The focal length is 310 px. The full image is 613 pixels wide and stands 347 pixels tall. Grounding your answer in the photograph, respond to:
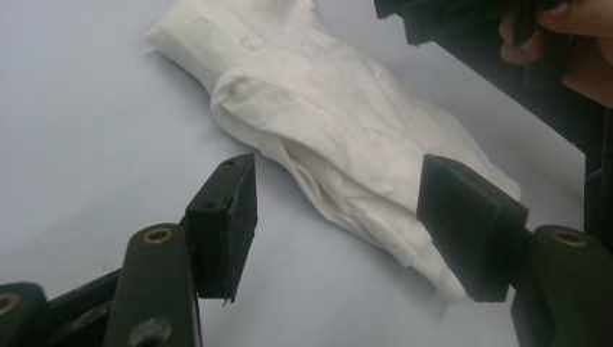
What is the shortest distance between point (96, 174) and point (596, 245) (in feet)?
0.596

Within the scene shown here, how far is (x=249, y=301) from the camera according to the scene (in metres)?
0.143

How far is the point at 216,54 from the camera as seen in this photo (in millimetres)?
178

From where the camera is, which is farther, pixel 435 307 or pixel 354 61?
pixel 354 61

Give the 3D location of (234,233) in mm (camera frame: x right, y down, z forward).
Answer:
(-17, 15, 77)

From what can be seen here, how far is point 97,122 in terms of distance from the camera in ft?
0.535

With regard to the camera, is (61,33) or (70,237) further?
(61,33)

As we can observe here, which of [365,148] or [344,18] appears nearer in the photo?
[365,148]

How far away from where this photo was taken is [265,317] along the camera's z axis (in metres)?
0.141

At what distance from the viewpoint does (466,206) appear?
0.081m

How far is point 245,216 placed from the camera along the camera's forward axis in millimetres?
86

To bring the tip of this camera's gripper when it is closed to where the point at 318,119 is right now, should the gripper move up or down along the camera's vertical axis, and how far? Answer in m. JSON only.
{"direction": "up", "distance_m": 0.031}

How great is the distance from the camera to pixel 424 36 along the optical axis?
184 mm

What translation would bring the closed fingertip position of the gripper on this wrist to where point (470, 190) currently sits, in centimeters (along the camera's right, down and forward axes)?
(3.2, 0.2, -3.2)

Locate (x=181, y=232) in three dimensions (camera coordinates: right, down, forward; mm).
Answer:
(-28, 13, 71)

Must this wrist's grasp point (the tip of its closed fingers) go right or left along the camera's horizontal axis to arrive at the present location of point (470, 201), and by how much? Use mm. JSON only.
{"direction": "right", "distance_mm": 32}

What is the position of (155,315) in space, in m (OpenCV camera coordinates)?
(-0.024, 0.023, 0.049)

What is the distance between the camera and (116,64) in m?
0.187

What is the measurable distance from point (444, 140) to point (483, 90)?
18.3 cm

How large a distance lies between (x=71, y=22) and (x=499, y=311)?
0.319 meters

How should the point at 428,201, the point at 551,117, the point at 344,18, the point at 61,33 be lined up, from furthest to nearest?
1. the point at 551,117
2. the point at 344,18
3. the point at 61,33
4. the point at 428,201

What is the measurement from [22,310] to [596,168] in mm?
469

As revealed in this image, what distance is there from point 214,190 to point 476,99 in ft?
1.107

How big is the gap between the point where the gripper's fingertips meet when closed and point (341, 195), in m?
0.066

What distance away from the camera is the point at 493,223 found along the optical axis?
0.072 metres

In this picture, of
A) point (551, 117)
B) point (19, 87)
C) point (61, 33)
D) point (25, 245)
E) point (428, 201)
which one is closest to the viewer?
point (428, 201)

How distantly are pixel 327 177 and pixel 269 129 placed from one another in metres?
0.041
